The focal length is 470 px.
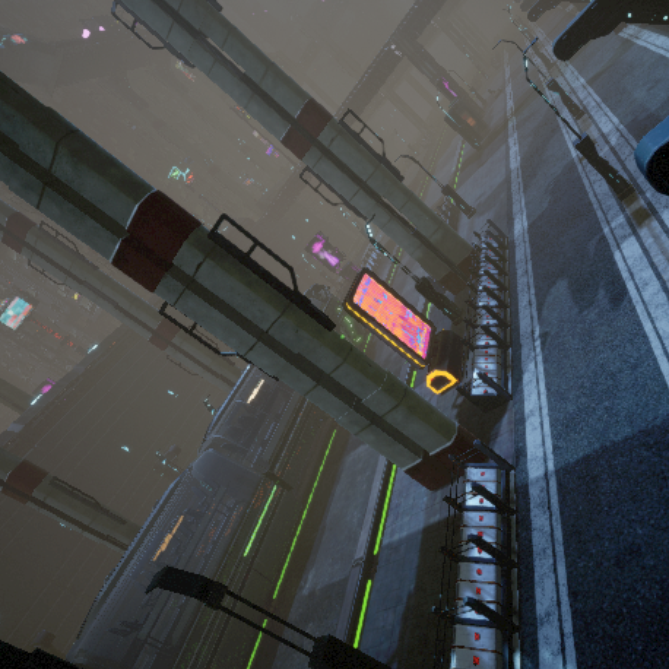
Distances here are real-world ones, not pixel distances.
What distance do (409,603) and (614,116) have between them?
21081 millimetres

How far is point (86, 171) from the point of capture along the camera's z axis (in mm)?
9940

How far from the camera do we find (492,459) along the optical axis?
10.9m

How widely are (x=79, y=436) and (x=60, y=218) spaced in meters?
28.4

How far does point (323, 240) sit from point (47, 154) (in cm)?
3247

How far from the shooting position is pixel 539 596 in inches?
327

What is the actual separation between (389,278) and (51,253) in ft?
76.6

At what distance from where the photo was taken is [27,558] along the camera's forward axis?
29.8 metres

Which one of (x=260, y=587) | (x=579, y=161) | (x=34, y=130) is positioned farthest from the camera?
(x=579, y=161)

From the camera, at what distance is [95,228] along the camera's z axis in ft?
35.4

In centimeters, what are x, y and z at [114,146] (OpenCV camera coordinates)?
(-3213, -2790, 7323)

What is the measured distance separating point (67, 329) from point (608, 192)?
6319cm

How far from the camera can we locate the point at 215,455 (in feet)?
67.5

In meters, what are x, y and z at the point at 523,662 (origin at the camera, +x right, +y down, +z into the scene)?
(3.30, 5.69, 7.82)

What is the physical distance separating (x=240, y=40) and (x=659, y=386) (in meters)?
17.9

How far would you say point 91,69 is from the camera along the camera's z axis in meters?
60.3

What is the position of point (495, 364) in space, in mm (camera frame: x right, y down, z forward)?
(5058, 930, 14064)

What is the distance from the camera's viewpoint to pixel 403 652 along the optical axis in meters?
10.4

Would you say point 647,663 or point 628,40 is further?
point 628,40

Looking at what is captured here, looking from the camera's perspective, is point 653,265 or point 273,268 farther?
point 273,268

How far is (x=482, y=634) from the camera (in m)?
8.33

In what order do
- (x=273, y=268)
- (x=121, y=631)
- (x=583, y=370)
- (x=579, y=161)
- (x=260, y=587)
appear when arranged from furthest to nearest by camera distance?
1. (x=273, y=268)
2. (x=579, y=161)
3. (x=260, y=587)
4. (x=121, y=631)
5. (x=583, y=370)

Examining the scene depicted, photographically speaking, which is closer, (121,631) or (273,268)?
(121,631)
